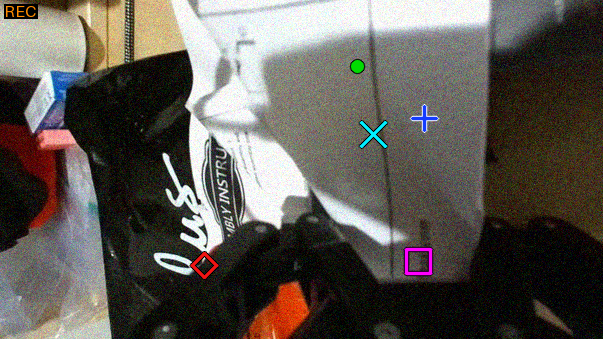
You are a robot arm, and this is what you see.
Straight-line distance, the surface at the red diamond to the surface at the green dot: 7.4 centimeters.
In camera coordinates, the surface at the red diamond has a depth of 10.0 centimeters.
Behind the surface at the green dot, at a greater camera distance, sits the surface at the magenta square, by 2.8 centimeters.
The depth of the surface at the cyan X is 11.3 centimeters.
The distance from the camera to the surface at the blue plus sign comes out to 10.6 centimeters.
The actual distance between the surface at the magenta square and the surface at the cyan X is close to 5.4 centimeters.
